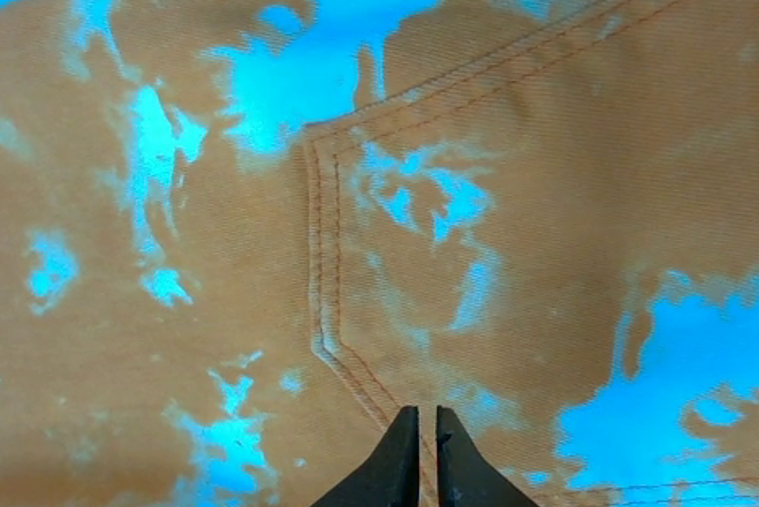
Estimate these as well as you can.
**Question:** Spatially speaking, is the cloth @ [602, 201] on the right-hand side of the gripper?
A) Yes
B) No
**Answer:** A) Yes

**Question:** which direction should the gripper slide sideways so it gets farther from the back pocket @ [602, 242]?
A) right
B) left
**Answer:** B) left

